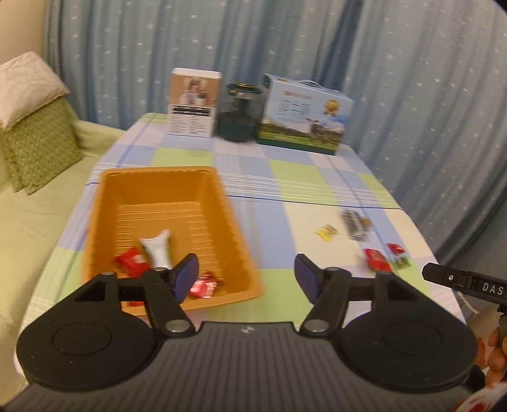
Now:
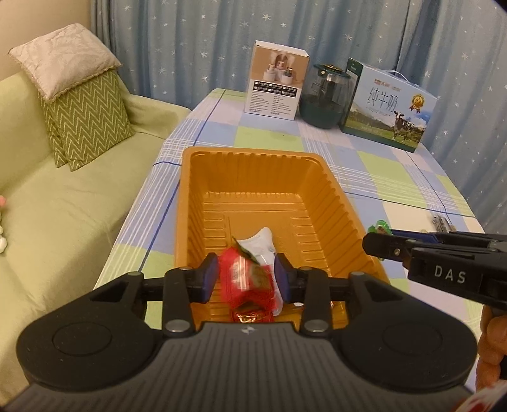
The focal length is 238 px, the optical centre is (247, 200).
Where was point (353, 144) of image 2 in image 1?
[266, 154]
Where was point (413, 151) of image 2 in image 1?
[333, 153]
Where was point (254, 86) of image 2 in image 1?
[173, 110]
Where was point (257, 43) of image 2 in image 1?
[174, 70]
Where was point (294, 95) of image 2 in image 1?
[208, 115]
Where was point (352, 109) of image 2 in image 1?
[264, 121]
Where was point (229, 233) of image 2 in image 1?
[135, 236]
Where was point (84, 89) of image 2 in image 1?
[37, 117]
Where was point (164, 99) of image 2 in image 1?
[108, 123]
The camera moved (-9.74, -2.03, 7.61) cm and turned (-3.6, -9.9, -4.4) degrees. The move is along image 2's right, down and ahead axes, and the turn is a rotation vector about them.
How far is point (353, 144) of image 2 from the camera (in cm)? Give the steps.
Match in image 1: (266, 154)
Lens distortion: too large to triangulate
Depth by eye ≈ 55.9 cm
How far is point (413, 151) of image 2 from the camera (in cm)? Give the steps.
Match in image 1: (333, 153)
Lens distortion: too large to triangulate
Depth by eye ≈ 60.9 cm
